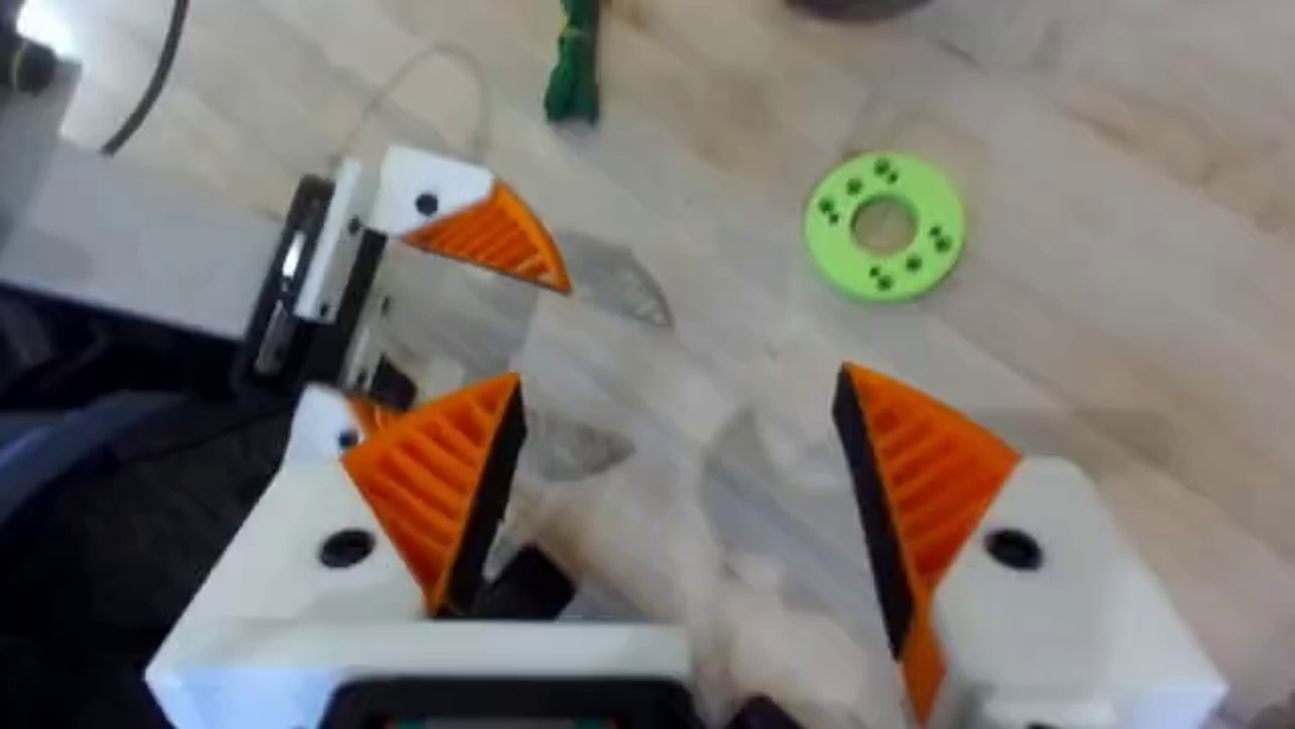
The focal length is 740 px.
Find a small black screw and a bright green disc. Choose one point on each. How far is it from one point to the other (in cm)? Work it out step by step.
Small black screw: at (349, 545), depth ≈ 16.7 cm
Bright green disc: at (879, 276), depth ≈ 43.0 cm
Gap across the image ≈ 21.7 cm
Depth gap = 43.0 − 16.7 = 26.3 cm
Distance = √(gap across the image² + depth gap²) = √(21.7² + 26.3²) = 34.1 cm
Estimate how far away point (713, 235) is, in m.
0.471
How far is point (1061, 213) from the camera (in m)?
0.422
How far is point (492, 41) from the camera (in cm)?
51.7
